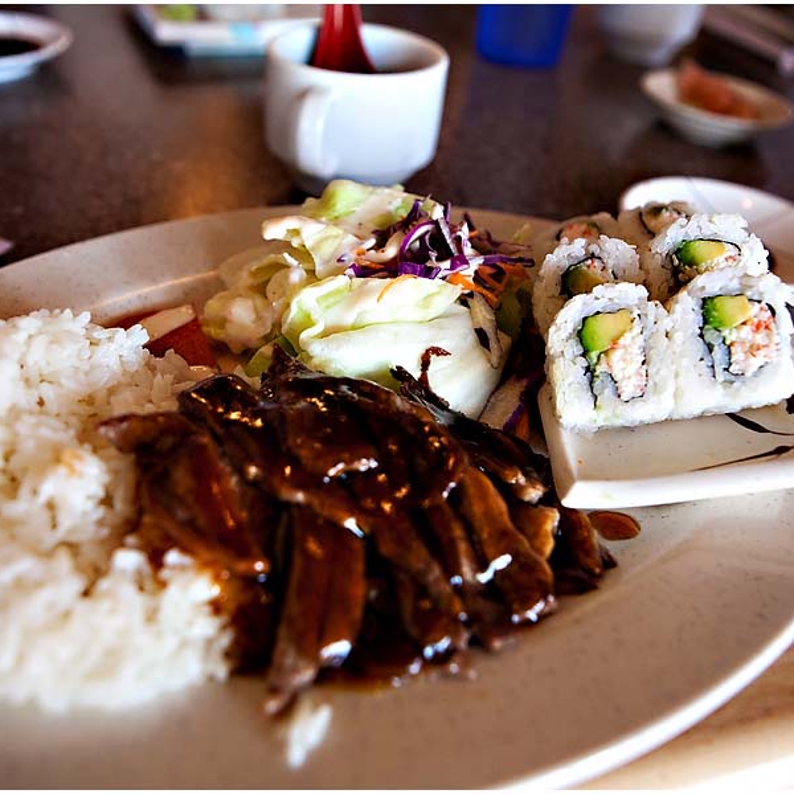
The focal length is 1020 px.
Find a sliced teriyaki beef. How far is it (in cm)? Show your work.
Location: (355, 523)
Opposite edges: (101, 428), (593, 586)
Size in the image = sqrt((593 - 101)^2 + (586 - 428)^2) = 517 px
Real size: about 13.0 cm
Distance = focal length * real size / size in the image = 1020 * 13.0 / 517 = 25.6 cm
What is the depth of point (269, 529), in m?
0.254
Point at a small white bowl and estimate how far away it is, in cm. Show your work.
Location: (715, 121)
Opposite edges: (643, 91), (793, 121)
Size in the image = sqrt((793 - 643)^2 + (121 - 91)^2) = 153 px
Real size: about 8.4 cm
Distance = focal length * real size / size in the image = 1020 * 8.4 / 153 = 56.0 cm
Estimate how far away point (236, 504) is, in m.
0.252
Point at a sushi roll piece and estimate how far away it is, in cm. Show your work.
Location: (610, 360)
Opposite edges: (608, 426), (616, 282)
Size in the image = sqrt((616 - 608)^2 + (426 - 282)^2) = 144 px
Real size: about 4.2 cm
Distance = focal length * real size / size in the image = 1020 * 4.2 / 144 = 29.8 cm
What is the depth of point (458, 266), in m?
0.330
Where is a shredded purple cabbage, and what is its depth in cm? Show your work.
Location: (438, 248)
Opposite edges: (339, 260), (526, 246)
Size in the image = sqrt((526 - 339)^2 + (260 - 246)^2) = 188 px
Real size: about 6.2 cm
Distance = focal length * real size / size in the image = 1020 * 6.2 / 188 = 33.6 cm
